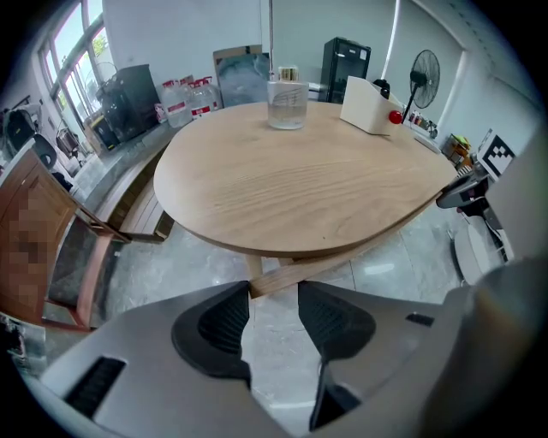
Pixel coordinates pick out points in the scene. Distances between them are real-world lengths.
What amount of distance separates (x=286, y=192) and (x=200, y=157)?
0.124 metres

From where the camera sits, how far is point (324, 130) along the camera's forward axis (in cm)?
19.6

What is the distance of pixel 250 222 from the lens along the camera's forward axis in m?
0.090

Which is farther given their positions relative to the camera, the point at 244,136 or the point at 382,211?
the point at 244,136

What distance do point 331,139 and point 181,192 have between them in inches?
8.36

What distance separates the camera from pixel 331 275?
19.12 inches

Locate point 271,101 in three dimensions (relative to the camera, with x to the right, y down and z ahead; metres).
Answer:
(-0.003, -0.184, 0.162)

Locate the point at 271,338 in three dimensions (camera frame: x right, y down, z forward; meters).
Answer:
(-0.003, 0.427, 0.365)

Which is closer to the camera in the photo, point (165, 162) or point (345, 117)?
point (165, 162)

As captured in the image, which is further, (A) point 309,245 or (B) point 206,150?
(B) point 206,150

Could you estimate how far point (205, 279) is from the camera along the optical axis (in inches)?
18.90

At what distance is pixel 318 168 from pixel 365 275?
585 mm

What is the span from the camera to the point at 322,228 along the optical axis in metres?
0.087

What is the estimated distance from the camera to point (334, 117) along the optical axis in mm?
260

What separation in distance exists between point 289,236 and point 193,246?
62.8 centimetres

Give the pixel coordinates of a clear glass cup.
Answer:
[286, 103]

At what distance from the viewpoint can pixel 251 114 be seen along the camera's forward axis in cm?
26.1

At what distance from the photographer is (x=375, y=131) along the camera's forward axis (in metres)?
0.204
